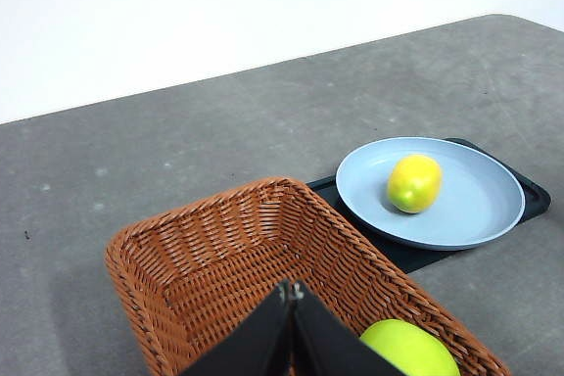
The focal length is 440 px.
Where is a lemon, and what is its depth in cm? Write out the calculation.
Pixel: (414, 182)
Opposite edges: (401, 210), (428, 156)
Size in pixels = sqrt((428 - 401)**2 + (210 - 156)**2) = 60 px
Actual size ~ 6.7 cm
Distance from the camera = focal length * actual size / size in pixels = 440 * 6.7 / 60 = 49.1 cm
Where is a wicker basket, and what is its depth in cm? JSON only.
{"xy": [192, 267], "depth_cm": 42.1}
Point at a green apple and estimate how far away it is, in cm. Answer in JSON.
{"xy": [401, 342], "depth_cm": 28.1}
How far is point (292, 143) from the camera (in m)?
0.618
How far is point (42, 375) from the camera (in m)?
0.351
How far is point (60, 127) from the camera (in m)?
0.644
